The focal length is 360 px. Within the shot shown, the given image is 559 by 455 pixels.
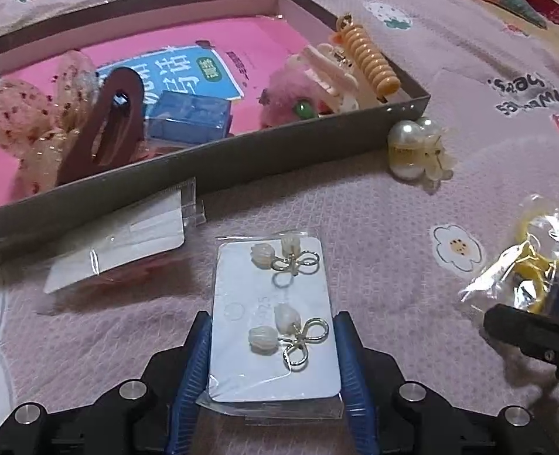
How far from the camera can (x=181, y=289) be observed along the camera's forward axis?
0.149 m

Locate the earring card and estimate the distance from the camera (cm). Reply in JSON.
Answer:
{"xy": [275, 326], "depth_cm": 11.4}

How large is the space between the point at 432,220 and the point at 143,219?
0.154 m

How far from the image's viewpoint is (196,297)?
0.483 feet

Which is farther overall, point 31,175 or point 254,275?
point 31,175

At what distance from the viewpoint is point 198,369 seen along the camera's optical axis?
0.095 meters

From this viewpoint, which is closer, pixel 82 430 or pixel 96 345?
pixel 82 430

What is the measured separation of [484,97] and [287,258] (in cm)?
27.8

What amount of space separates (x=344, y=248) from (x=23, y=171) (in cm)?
17.1

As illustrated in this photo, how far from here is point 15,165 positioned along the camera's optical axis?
18.0 centimetres

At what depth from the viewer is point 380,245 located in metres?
0.178

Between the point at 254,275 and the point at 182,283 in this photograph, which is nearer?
the point at 254,275

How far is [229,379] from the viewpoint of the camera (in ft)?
0.336

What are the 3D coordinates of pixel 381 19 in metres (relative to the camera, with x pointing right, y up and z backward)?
(0.113, 0.229, -0.339)

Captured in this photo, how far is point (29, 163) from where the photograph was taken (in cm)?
15.4

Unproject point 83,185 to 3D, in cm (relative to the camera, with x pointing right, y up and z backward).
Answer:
(-8.2, 1.8, -13.5)

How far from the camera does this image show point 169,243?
14.5cm

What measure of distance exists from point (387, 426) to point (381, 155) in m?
0.183
